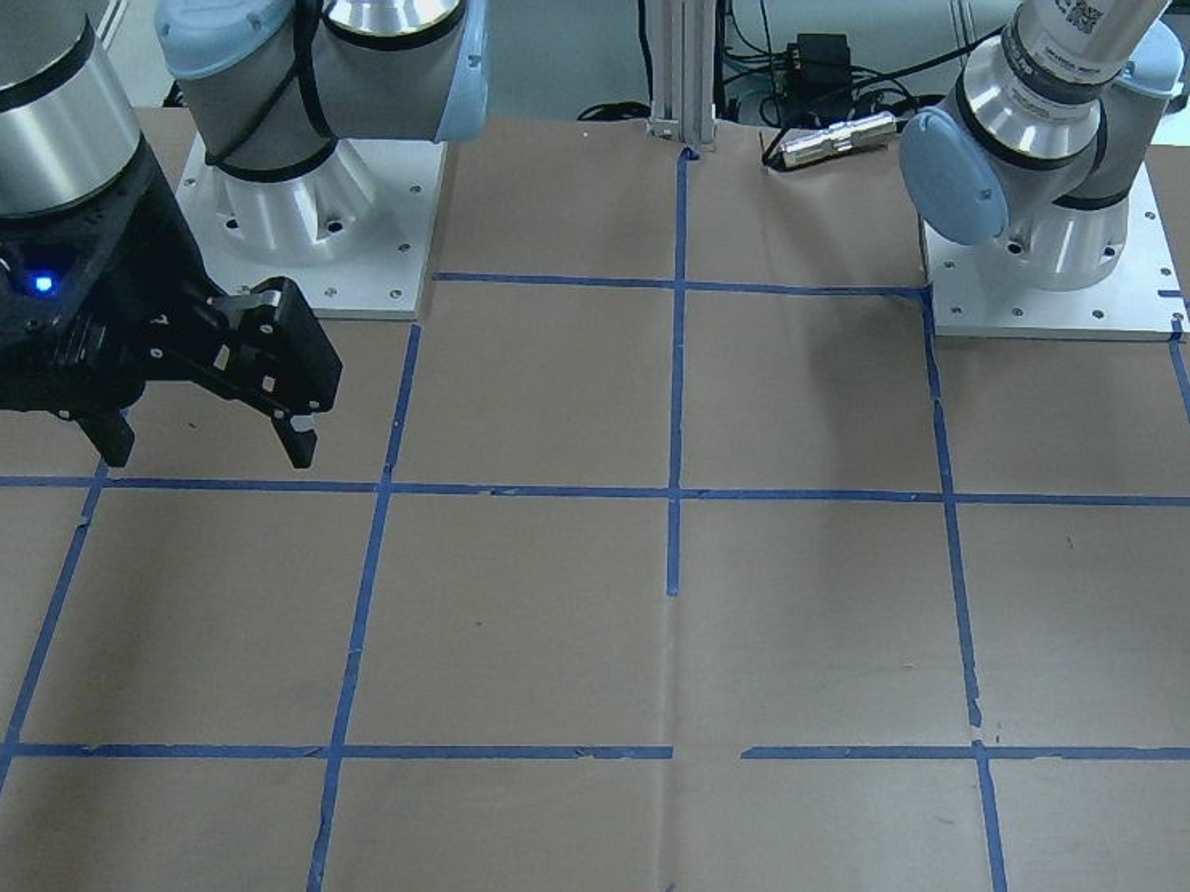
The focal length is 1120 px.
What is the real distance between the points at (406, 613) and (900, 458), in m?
0.444
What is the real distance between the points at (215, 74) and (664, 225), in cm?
41.5
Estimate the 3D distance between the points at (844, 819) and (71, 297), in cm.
60.0
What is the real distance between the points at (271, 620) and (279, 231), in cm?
38.8
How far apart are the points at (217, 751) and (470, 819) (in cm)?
19.8
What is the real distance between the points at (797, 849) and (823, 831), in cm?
2.4
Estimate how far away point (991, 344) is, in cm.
108.0
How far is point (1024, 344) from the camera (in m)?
1.081
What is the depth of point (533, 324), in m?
1.051
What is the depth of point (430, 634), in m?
0.897
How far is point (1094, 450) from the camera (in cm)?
101.9
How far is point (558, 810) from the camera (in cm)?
82.6
